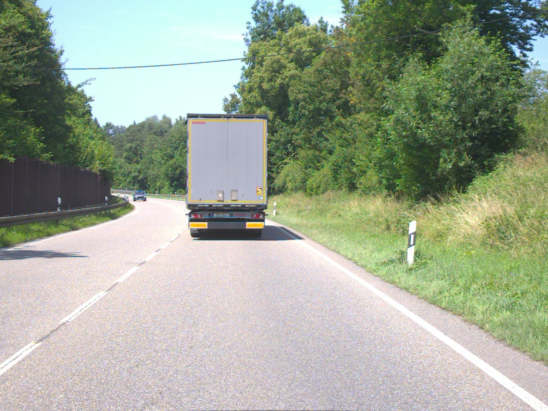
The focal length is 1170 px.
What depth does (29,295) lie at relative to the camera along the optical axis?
17.0 meters

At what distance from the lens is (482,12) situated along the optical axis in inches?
1873

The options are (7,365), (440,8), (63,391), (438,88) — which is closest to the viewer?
(63,391)

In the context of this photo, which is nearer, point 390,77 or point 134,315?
point 134,315

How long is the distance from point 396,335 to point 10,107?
4060cm

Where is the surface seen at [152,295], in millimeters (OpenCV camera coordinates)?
(-1758, 1288, 16990)

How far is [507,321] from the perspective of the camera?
12643 mm

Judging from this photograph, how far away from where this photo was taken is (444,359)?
10.7 meters

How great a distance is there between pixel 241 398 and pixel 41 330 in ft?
15.2

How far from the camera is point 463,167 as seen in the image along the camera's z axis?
141 ft

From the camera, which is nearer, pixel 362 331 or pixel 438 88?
pixel 362 331

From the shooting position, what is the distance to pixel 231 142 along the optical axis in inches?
1421

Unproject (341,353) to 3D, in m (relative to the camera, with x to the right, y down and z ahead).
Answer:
(0.63, 1.37, 10.98)

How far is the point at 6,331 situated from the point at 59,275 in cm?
867

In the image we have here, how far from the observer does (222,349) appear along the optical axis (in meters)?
11.2

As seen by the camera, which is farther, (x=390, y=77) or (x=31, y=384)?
(x=390, y=77)

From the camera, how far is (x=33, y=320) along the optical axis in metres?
13.7

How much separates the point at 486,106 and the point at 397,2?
7.28 m

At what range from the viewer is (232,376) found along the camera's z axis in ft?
31.5

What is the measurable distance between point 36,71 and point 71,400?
54321 millimetres

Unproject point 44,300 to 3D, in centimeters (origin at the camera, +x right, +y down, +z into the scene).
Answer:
(-316, 129, 1614)

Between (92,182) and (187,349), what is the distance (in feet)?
219

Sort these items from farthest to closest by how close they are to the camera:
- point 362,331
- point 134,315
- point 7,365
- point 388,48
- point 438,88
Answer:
point 388,48 → point 438,88 → point 134,315 → point 362,331 → point 7,365
